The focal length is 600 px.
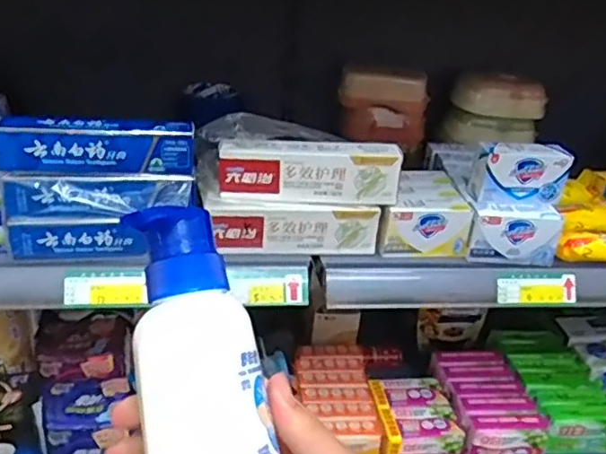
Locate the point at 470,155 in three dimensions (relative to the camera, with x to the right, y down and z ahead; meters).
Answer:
(0.224, -0.095, 0.811)

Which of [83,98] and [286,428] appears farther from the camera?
[83,98]

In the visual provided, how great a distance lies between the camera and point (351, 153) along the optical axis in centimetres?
63.8

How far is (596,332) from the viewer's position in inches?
42.41

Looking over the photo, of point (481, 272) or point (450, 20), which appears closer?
point (481, 272)

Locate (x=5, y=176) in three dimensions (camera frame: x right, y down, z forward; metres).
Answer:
(-0.289, -0.049, 0.580)

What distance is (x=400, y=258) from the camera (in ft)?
2.255

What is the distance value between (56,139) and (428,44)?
72.8 cm

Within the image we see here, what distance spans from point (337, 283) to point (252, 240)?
0.105 metres

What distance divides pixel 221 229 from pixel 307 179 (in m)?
0.108

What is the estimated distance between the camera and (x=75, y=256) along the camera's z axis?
0.621 m

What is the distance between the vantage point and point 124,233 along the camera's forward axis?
0.624 meters

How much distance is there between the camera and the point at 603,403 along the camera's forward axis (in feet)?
3.032

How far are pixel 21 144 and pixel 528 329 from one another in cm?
86.8

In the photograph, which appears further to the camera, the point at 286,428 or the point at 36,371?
the point at 36,371

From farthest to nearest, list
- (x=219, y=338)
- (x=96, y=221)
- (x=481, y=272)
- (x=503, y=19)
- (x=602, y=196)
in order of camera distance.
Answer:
(x=503, y=19) > (x=602, y=196) > (x=481, y=272) > (x=96, y=221) > (x=219, y=338)

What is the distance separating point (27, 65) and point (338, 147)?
457 mm

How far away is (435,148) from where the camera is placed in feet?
2.733

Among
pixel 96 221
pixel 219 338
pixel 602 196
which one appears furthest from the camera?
pixel 602 196

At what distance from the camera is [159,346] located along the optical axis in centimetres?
23.5

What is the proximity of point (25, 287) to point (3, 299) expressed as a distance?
0.025 metres

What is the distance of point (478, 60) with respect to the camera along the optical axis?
3.446 ft

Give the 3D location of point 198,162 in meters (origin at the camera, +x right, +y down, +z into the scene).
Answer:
(-0.115, -0.071, 0.663)
